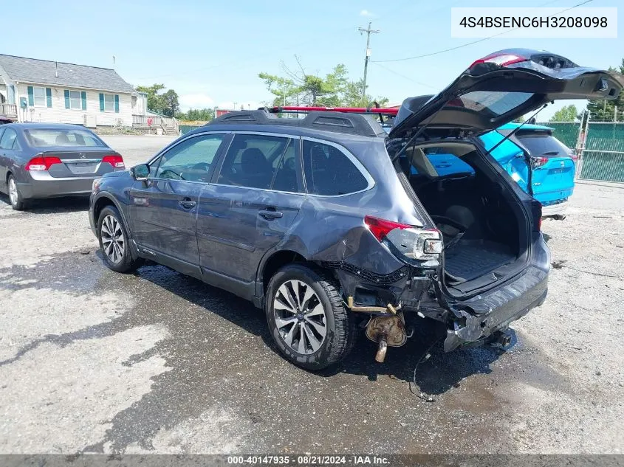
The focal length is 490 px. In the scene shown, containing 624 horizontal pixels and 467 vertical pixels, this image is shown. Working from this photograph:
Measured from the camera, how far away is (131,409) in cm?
312

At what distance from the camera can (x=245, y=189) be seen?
402 centimetres

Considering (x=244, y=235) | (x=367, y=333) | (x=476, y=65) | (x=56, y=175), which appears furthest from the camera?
(x=56, y=175)

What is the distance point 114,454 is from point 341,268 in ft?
5.69

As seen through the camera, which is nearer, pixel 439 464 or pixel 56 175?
pixel 439 464

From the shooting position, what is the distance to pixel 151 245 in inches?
199

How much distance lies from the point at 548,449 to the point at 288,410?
5.21 ft

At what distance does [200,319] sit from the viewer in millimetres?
4504

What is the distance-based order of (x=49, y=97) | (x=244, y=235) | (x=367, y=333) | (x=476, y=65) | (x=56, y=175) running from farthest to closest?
1. (x=49, y=97)
2. (x=56, y=175)
3. (x=244, y=235)
4. (x=367, y=333)
5. (x=476, y=65)

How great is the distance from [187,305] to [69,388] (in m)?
1.59

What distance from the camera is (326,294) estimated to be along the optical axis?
337 centimetres

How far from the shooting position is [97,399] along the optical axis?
3217 mm

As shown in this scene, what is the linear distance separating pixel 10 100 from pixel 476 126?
45.8m

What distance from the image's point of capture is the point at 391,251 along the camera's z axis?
10.0ft

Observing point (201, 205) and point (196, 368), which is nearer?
point (196, 368)

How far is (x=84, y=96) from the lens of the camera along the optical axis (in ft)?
139

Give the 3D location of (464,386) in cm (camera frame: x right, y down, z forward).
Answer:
(112, 112, 357)

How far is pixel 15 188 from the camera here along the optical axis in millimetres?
8883

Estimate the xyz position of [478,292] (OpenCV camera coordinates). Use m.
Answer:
(1.16, 0.41, 3.42)

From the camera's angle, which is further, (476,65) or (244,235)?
(244,235)

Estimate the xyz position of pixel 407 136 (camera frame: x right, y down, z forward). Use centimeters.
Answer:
(68, -69, 348)

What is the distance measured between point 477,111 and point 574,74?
0.89m

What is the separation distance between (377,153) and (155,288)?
308 cm
